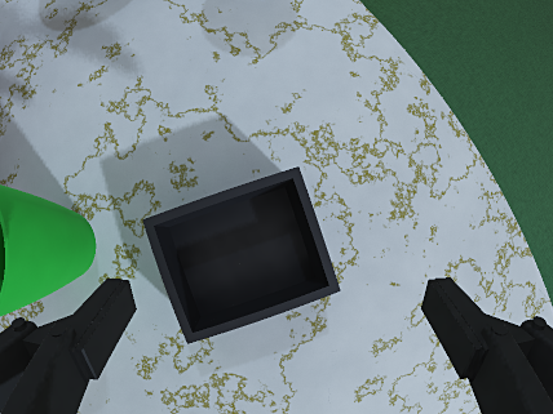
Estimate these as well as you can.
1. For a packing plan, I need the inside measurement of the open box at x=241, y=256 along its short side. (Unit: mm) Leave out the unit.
65
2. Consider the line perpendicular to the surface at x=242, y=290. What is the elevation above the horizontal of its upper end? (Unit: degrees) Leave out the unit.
90
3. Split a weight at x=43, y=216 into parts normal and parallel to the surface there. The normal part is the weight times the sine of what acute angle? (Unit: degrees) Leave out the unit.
4
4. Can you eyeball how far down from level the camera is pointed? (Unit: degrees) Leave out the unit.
83
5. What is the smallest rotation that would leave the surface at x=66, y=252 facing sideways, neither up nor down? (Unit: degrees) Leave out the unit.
5
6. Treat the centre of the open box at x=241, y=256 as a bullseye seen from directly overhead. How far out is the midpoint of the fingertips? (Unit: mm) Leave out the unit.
14
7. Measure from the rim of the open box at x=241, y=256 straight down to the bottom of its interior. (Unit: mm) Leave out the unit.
37
